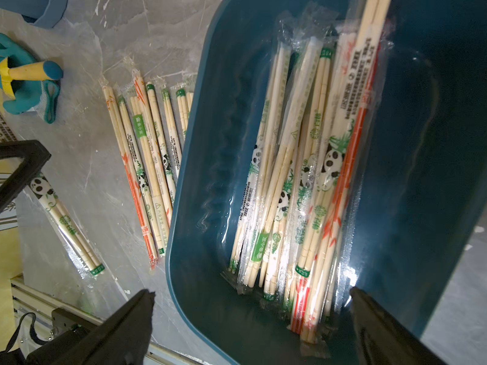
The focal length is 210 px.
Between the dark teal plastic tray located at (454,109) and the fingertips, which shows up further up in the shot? the dark teal plastic tray located at (454,109)
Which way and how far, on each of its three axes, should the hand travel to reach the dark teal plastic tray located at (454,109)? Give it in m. right 0.131 m, then up 0.069 m, then forward 0.072 m
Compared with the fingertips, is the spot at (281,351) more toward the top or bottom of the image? bottom
